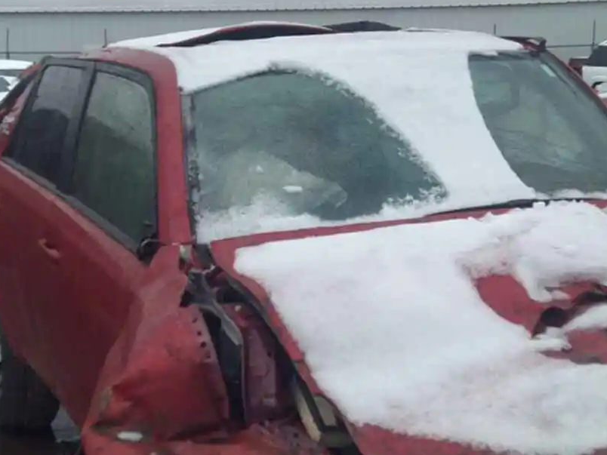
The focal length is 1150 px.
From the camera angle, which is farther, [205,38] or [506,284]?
[205,38]

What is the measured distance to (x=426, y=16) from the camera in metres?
36.2

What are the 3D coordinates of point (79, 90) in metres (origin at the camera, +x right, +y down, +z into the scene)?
(-0.91, -0.56, 4.65)

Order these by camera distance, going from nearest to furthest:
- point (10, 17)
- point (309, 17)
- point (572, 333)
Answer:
point (572, 333)
point (309, 17)
point (10, 17)

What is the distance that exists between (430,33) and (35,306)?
6.12ft

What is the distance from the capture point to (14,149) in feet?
17.0

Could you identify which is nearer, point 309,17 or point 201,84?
point 201,84

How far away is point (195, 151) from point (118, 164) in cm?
44

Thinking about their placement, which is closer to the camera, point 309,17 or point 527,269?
point 527,269

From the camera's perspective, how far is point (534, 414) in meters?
2.44

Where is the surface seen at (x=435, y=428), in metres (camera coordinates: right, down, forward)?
(0.28, 0.42, 2.39)

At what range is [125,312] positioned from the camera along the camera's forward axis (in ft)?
10.9

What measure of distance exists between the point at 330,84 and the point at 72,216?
3.41ft

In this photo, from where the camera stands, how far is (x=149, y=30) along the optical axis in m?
39.0

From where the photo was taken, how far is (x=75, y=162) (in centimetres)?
433

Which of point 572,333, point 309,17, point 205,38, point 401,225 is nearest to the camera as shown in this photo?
point 572,333

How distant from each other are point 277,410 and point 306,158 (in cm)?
116

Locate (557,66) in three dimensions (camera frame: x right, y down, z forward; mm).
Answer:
(980, -623, 4479)

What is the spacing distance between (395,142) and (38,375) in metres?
1.89

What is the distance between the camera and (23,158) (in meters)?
5.02

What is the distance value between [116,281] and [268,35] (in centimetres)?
140

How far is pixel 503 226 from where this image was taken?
10.7ft

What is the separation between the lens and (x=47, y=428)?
18.5ft
